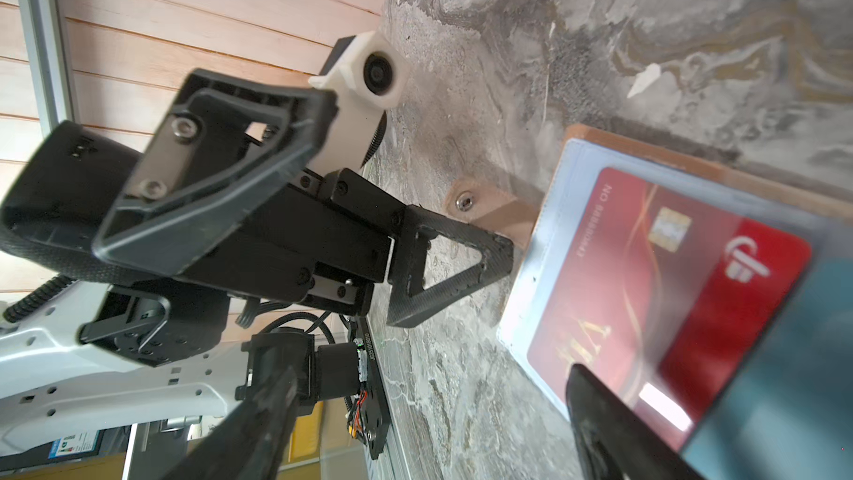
<question>Sideways, where's the red credit card at 658,277 compared to the fingertips in cm?</question>
<answer>7 cm right</answer>
